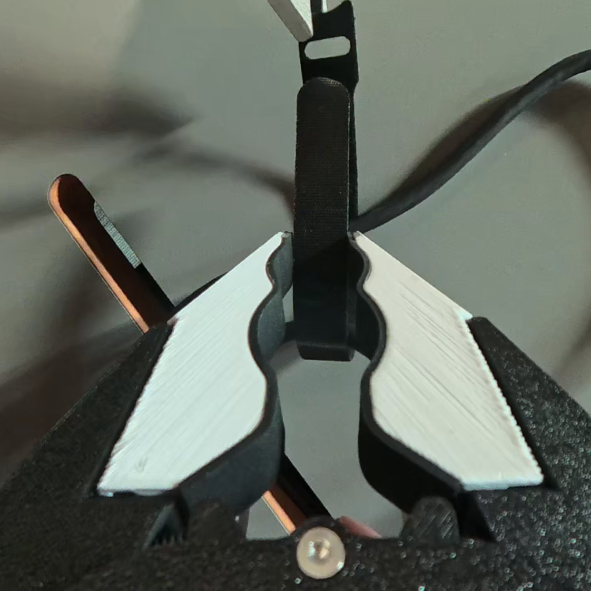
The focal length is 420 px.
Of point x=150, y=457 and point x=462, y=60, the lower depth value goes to point x=150, y=457.
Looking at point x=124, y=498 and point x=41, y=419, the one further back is point x=41, y=419.
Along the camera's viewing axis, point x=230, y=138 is 8 inches out.
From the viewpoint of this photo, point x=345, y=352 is 6 inches away.
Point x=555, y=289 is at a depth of 6 inches.
